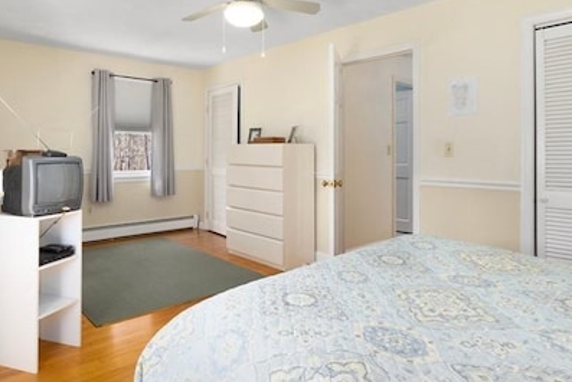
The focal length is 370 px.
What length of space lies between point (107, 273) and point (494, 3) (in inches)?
157

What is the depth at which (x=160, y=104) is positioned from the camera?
5016 mm

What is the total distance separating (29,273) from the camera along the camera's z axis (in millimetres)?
2028

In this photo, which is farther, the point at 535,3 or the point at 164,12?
the point at 164,12

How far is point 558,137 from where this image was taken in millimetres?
2451

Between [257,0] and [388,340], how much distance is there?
2.22 metres

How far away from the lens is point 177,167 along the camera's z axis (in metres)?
5.44

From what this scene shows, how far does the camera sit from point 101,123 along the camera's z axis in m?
4.56

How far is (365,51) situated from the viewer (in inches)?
134

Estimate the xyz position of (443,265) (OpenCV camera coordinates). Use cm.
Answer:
(64, 30, 159)

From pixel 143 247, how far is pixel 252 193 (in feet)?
5.18

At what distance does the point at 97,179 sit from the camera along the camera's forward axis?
4586mm

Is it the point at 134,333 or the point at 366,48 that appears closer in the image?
the point at 134,333

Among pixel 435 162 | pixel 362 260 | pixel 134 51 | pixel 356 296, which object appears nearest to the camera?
pixel 356 296

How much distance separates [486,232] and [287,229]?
5.71 feet

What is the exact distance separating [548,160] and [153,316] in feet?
9.61

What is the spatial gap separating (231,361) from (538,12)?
285 cm

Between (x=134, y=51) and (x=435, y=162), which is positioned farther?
(x=134, y=51)

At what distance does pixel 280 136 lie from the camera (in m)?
4.32

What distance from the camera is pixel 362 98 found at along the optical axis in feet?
13.5

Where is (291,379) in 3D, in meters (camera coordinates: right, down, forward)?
(0.01, 0.38, 0.81)

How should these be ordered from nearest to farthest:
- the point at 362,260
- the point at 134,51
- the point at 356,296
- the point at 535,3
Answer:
the point at 356,296, the point at 362,260, the point at 535,3, the point at 134,51

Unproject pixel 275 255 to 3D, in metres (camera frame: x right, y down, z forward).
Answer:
(-0.11, 0.63, 3.85)
